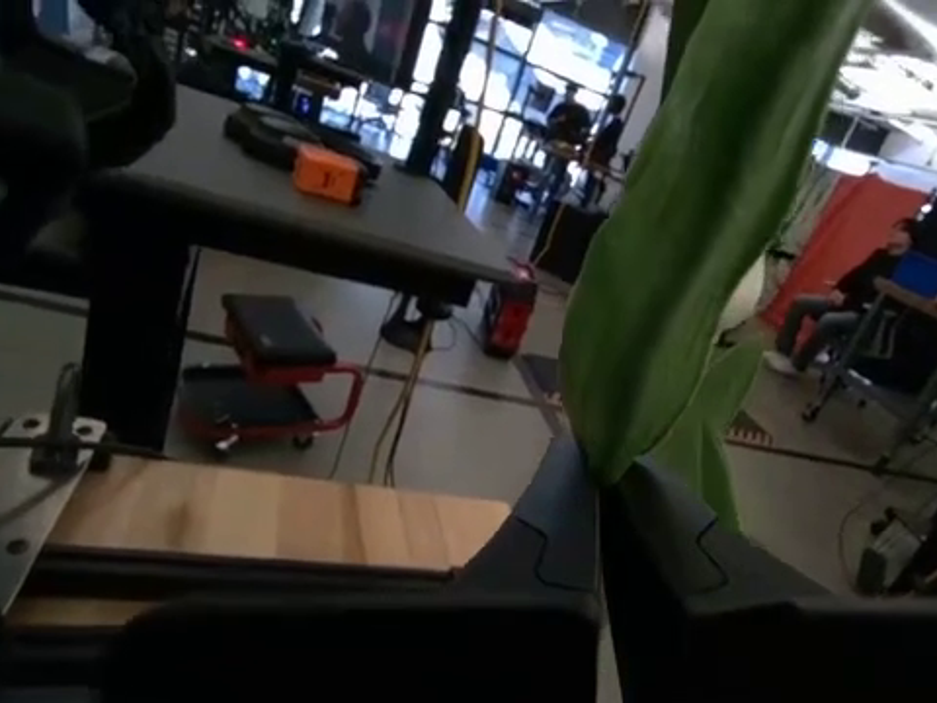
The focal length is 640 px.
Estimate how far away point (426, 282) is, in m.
0.700
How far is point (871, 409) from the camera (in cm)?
474.1
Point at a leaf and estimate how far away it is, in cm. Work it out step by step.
Pixel: (684, 235)
Edge pixels: (626, 190), (762, 255)
Size in the image = √((762 - 626)² + (255 - 190)²) = 151 px
Actual size ≈ 2.0 cm
Distance = focal length · actual size / size in the image = 640 · 2.0 / 151 = 8.5 cm
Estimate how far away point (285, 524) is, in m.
0.443
